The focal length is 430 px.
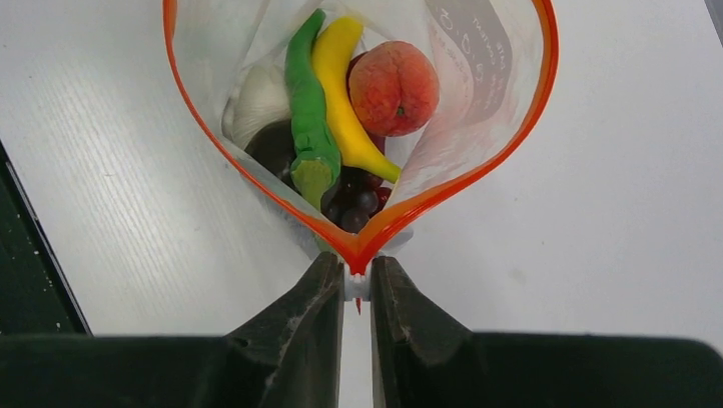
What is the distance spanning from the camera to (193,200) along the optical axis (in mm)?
353

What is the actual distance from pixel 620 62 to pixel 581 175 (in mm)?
132

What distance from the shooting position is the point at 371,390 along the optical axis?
37.8 centimetres

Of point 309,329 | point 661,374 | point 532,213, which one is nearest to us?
point 661,374

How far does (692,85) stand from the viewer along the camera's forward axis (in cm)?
47.0

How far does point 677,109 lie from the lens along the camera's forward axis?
1.523ft

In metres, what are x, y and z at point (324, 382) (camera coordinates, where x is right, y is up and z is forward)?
(-0.008, -0.037, 0.090)

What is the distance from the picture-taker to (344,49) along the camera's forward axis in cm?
32.2

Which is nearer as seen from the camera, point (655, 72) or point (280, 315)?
point (280, 315)

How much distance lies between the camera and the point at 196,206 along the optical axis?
35.3cm

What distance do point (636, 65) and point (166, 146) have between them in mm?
474

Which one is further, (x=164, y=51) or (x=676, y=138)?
(x=676, y=138)

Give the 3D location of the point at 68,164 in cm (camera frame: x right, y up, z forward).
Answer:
(-22.7, 3.1, 33.4)

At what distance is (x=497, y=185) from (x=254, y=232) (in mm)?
229

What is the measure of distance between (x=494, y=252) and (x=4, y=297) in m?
0.40

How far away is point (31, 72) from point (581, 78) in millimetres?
492

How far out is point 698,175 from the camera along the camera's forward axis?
466mm

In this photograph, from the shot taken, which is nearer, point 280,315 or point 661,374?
point 661,374

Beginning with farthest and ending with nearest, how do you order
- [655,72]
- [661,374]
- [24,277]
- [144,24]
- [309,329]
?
[655,72] → [144,24] → [24,277] → [309,329] → [661,374]

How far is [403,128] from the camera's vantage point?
300mm

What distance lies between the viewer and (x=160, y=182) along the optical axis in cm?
34.8

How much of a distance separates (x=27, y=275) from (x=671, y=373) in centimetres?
40.4

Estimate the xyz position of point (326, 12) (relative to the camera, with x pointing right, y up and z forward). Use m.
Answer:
(-0.029, 0.162, 0.365)
